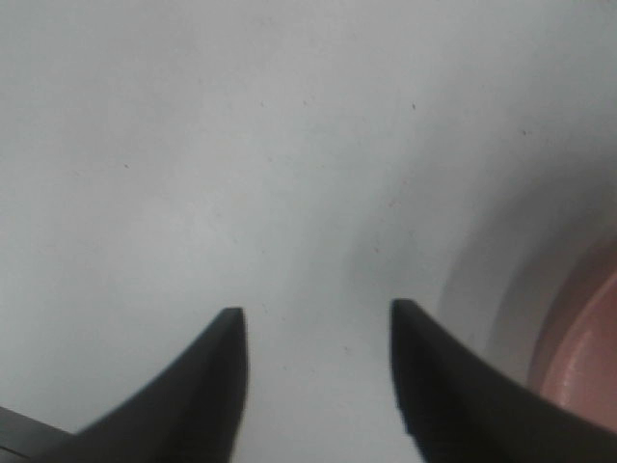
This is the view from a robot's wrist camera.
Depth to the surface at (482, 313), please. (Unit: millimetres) It's roughly 209 millimetres from the lens.
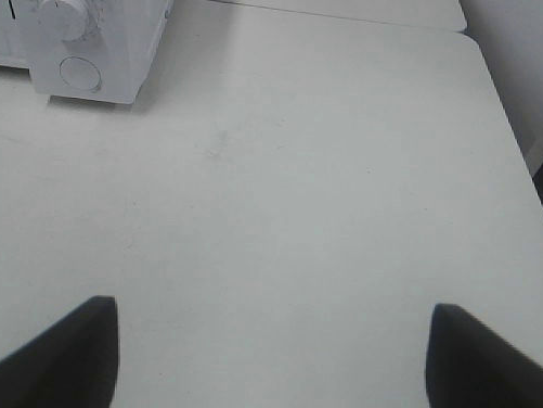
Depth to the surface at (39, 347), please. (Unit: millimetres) It's roughly 89 millimetres from the lens.
